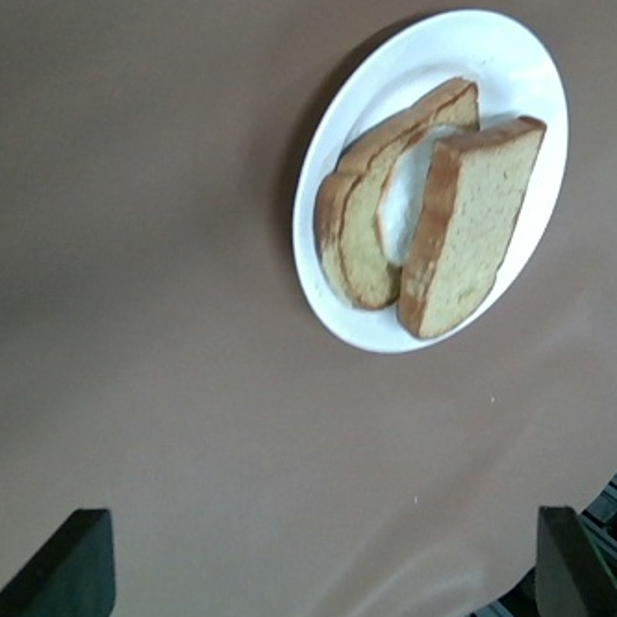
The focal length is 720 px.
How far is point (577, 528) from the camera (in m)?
0.136
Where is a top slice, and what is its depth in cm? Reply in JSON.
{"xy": [469, 225], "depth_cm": 43.3}
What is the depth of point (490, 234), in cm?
46.6
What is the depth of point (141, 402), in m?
0.412
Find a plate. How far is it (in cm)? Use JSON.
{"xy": [525, 76], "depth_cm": 46.9}
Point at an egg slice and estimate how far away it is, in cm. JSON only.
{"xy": [406, 199], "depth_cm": 44.1}
